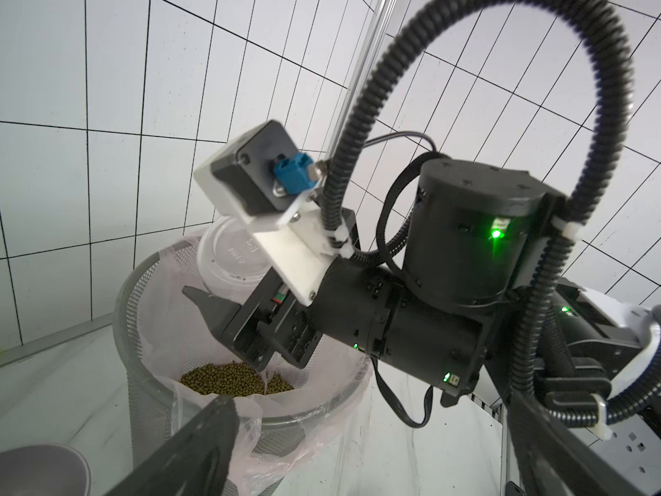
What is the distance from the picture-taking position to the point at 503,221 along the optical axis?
11.0 cm

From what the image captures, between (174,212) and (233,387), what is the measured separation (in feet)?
1.007

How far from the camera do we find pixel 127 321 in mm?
230

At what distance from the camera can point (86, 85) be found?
0.366 m

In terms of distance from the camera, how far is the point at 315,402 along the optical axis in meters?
0.225

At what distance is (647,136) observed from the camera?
1.363 ft

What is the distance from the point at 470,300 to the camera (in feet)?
0.425

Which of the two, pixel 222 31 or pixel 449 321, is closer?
pixel 449 321

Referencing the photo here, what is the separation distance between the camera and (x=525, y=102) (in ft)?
1.672

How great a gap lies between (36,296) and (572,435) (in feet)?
1.995

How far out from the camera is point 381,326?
6.47 inches

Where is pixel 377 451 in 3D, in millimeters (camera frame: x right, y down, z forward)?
(85, 335, 481)

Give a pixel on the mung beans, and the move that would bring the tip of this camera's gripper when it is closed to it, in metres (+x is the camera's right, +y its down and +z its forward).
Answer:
(235, 380), offset (-0.151, 0.136, 0.344)

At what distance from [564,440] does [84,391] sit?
0.554 meters

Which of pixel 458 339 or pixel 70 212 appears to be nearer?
pixel 458 339

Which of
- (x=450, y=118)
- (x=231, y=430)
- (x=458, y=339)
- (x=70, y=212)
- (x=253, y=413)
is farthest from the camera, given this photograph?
(x=450, y=118)

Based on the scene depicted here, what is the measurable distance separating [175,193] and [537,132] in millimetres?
689

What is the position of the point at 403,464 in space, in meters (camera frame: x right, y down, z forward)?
(0.130, 0.357, 0.476)
